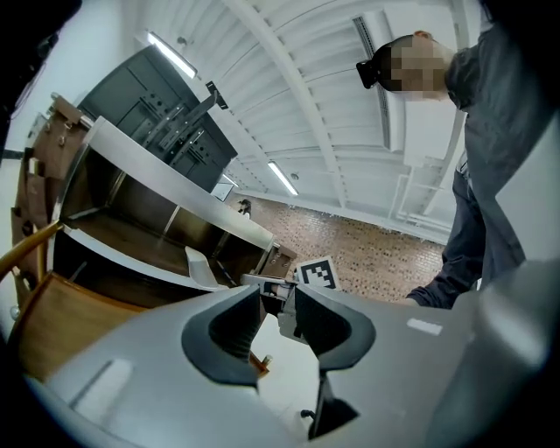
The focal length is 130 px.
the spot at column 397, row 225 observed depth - 7.8 ft
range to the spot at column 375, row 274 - 7.6 ft
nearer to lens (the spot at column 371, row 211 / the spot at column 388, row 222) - the spot at column 388, row 222
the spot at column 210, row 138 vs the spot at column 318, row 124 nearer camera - the spot at column 210, row 138
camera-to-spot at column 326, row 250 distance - 10.3 ft
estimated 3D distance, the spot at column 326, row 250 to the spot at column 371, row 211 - 5.0 ft
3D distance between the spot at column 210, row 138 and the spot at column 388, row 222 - 11.6 ft
